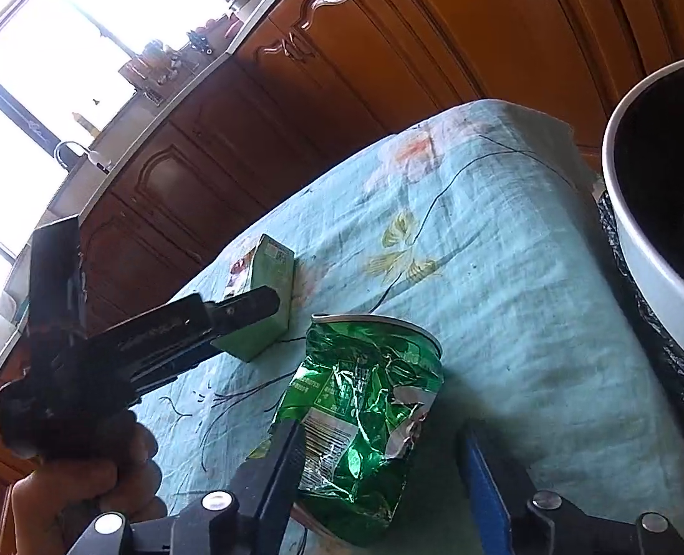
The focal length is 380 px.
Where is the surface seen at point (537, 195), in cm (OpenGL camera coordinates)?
(9.5, 4.3, -17.1)

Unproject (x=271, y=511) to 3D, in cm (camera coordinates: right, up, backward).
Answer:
(-1.8, -5.5, -7.8)

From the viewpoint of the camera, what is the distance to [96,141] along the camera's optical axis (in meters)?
1.532

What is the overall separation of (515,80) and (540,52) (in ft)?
0.340

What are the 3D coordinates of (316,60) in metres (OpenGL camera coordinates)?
(-0.089, 0.655, -1.022)

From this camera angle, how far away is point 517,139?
0.224m

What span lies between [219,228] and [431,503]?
1.505 metres

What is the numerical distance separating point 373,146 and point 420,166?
98 mm

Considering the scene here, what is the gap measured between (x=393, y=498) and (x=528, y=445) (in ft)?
0.150

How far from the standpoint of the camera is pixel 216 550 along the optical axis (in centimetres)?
5.9

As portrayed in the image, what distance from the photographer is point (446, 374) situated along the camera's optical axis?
14.0 centimetres

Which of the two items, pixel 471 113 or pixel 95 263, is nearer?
pixel 471 113

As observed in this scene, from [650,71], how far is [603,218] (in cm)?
53.2

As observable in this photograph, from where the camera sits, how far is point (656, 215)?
0.426ft

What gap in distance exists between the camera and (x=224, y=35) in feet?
5.187

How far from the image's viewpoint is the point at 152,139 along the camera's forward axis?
129.7 cm

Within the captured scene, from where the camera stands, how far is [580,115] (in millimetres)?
583

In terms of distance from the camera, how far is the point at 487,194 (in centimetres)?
18.9

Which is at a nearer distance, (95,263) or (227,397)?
(227,397)

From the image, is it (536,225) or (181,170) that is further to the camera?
(181,170)

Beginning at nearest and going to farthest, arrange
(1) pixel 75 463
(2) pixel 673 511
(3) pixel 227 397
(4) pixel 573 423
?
1. (2) pixel 673 511
2. (4) pixel 573 423
3. (1) pixel 75 463
4. (3) pixel 227 397

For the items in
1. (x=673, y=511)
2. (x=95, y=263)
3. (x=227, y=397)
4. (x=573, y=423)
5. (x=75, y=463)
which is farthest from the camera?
(x=95, y=263)

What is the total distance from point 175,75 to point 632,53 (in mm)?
1759
